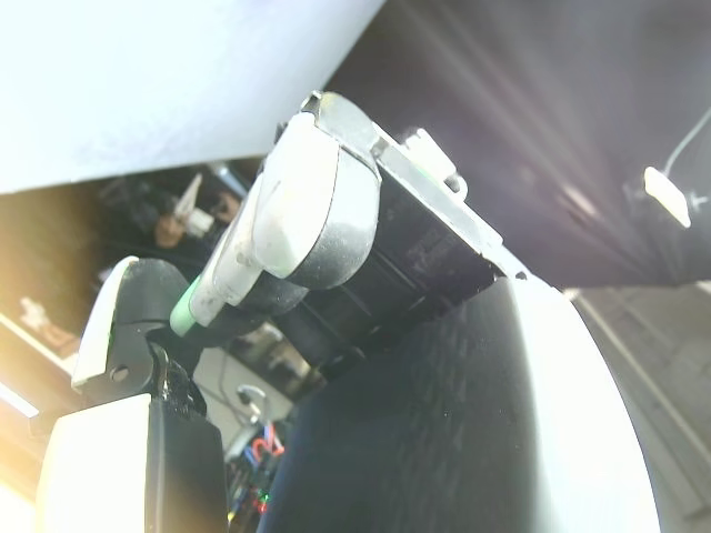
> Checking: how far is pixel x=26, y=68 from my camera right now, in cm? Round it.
Its depth is about 22 centimetres.
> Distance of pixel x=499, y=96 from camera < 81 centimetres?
yes
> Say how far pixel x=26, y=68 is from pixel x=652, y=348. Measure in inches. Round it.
Roughly 62 inches in a straight line.
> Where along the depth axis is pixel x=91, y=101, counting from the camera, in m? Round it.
It's 0.28 metres away.
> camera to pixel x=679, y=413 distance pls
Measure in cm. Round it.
Estimated at 118 centimetres.
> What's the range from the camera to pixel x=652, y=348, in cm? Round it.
Roughly 125 centimetres from the viewpoint.
